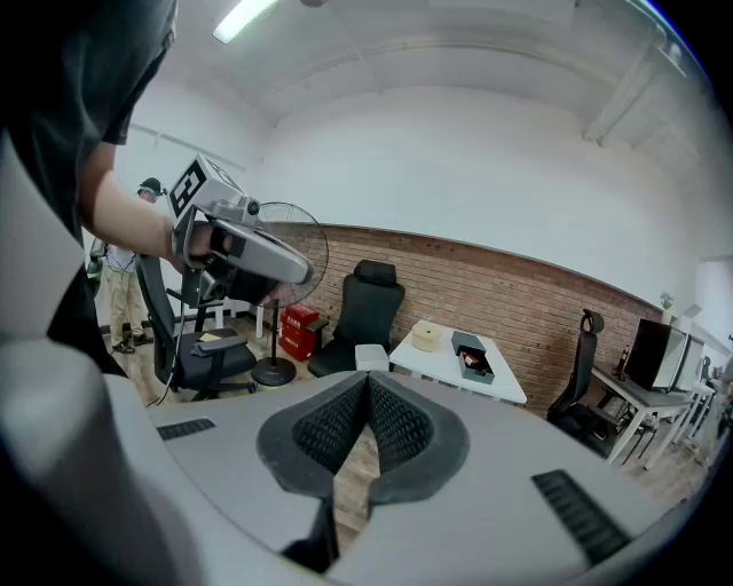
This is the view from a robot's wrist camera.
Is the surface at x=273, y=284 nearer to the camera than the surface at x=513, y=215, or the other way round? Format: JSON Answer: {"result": "surface at x=273, y=284"}
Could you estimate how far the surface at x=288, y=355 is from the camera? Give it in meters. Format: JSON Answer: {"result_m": 1.80}
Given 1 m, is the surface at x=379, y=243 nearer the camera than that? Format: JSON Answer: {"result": false}
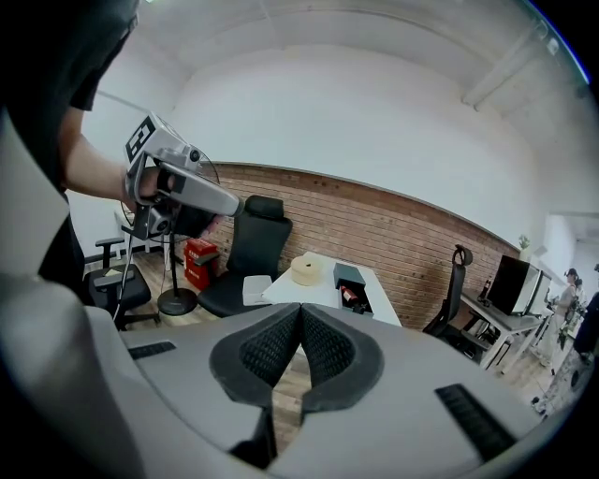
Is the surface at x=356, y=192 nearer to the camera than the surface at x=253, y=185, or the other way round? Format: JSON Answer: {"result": "surface at x=356, y=192"}
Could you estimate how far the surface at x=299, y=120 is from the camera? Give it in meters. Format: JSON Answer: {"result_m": 1.08}
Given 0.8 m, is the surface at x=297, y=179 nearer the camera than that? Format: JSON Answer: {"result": false}
